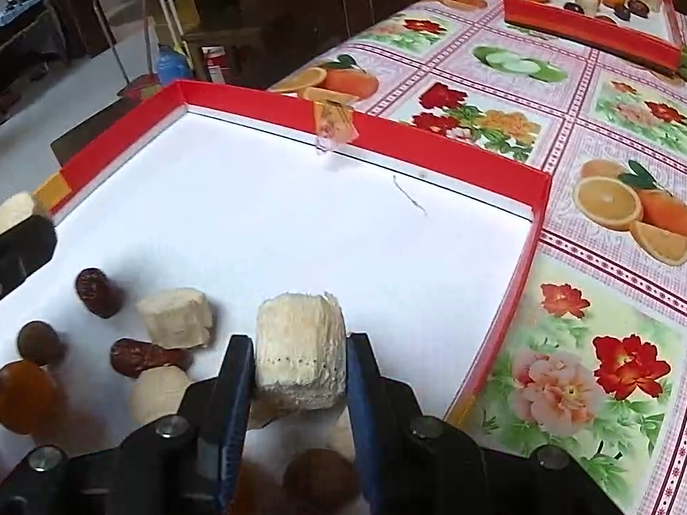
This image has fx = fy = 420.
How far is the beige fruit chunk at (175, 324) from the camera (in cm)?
15.9
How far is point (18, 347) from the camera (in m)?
0.16
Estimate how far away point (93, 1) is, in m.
2.79
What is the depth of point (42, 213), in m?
0.14
